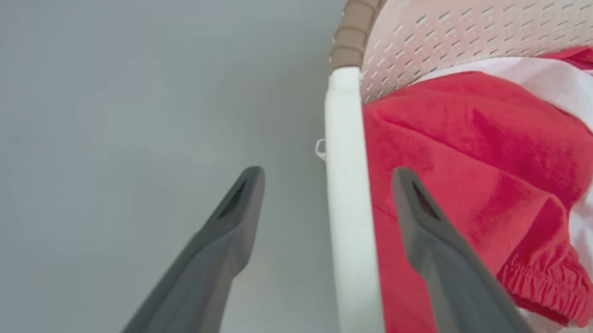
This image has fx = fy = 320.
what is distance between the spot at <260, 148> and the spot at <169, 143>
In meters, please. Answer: about 0.068 m
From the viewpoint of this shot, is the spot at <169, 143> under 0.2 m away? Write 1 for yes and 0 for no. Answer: 0
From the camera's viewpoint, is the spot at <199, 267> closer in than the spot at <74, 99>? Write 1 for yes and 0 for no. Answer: 1
